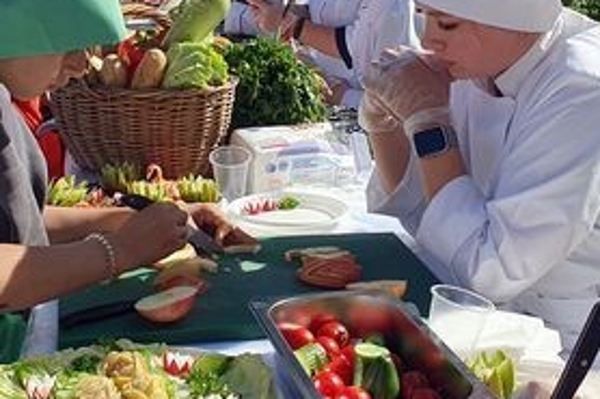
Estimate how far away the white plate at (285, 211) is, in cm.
302.1
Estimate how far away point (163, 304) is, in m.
2.311
